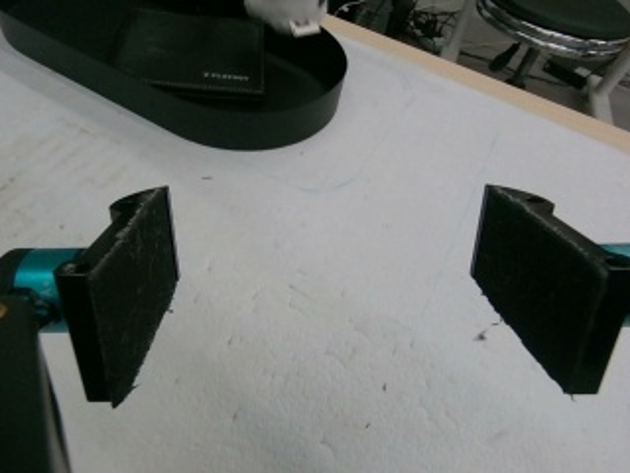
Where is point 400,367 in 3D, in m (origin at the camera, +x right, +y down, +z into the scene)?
(0.040, 0.061, 0.202)

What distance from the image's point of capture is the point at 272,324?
0.204m

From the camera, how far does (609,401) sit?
0.687 ft

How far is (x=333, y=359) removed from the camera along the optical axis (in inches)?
7.80

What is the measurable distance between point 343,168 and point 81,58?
0.621ft

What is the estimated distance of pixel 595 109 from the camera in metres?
1.638

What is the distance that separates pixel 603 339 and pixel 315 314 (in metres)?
0.142

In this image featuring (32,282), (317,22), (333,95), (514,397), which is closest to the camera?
(32,282)

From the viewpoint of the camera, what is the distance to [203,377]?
0.597ft

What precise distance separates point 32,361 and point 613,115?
217.7 cm

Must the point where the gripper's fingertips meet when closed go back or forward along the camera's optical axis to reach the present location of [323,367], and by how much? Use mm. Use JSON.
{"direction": "forward", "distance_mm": 82}

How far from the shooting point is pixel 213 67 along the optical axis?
30.9 centimetres

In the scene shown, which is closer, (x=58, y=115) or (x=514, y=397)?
(x=514, y=397)

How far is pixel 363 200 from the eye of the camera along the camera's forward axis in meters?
0.267

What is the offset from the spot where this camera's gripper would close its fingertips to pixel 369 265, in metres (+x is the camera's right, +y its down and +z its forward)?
(0.027, 0.009, 0.124)

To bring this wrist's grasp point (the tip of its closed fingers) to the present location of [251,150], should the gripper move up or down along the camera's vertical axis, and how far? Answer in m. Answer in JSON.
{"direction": "up", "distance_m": 0.062}

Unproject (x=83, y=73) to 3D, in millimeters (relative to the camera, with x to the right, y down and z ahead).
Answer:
(-160, -112, 285)

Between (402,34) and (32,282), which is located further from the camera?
(402,34)

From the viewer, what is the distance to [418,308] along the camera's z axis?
224 millimetres

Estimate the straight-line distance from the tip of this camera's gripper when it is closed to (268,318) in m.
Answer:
0.102

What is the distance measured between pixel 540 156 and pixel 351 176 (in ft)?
0.501

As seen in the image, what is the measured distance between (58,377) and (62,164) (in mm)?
132

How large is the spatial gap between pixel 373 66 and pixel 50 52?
252mm

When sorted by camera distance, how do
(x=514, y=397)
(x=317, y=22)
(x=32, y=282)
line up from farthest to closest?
(x=317, y=22) > (x=514, y=397) > (x=32, y=282)

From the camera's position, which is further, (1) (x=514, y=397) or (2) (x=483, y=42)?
(2) (x=483, y=42)

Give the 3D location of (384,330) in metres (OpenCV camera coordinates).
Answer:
(0.034, 0.046, 0.213)

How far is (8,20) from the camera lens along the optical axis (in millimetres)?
288
